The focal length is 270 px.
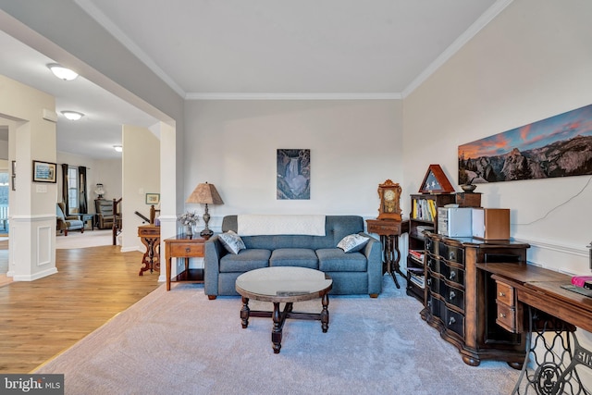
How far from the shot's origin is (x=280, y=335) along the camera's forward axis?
6.72 ft

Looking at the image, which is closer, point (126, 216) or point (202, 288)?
point (202, 288)

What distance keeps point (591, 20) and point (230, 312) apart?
134 inches

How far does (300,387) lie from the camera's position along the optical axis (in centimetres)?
168

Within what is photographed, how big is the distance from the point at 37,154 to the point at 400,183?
5.36 metres

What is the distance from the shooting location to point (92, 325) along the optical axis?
249 centimetres

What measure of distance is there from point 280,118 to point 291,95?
14.6 inches

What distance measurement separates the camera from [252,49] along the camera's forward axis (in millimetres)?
2781

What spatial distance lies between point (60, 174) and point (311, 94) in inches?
363

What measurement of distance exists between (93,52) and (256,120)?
2121mm

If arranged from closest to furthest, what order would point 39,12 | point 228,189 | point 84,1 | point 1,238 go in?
point 39,12 → point 84,1 → point 228,189 → point 1,238

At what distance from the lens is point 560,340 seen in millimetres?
1744

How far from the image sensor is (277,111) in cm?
404

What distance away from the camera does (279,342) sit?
2.04m

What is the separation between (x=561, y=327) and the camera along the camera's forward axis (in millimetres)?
1529

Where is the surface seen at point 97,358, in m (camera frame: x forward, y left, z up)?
(1.95, 1.43, -1.16)

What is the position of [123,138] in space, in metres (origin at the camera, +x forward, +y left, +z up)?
(5.70, 3.65, 1.25)

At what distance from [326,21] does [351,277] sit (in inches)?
101

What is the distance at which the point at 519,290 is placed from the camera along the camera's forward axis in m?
1.50

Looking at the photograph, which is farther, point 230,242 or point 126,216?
point 126,216

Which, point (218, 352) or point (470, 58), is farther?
point (470, 58)

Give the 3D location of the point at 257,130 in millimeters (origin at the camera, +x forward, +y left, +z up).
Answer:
(4047, 577, 1000)

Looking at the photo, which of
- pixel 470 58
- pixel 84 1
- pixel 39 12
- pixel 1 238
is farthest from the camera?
pixel 1 238
